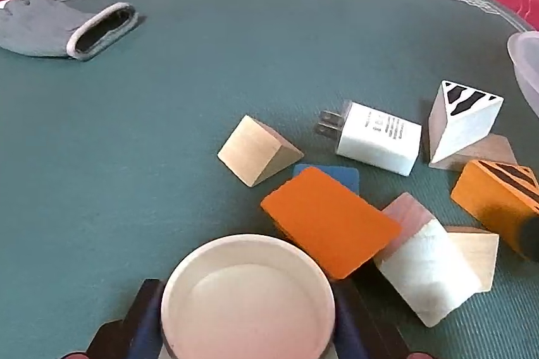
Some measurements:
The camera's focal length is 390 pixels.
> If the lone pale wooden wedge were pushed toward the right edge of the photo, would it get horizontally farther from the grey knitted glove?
yes
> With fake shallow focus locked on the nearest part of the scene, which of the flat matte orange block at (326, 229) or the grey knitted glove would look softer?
the grey knitted glove
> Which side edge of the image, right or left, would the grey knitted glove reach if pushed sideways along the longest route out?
right
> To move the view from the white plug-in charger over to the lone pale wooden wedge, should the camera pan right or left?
left
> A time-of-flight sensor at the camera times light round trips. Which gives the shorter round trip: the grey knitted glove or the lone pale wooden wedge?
the lone pale wooden wedge
